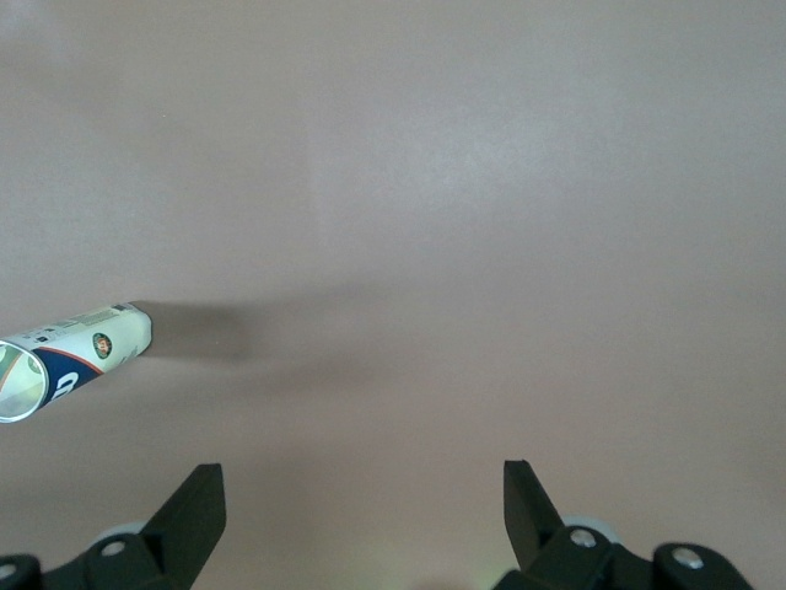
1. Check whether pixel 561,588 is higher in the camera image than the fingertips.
No.
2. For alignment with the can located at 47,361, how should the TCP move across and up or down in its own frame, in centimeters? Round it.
Left: 30 centimeters, down: 3 centimeters.
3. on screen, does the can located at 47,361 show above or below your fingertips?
Above.
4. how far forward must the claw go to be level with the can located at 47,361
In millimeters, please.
264 millimeters.
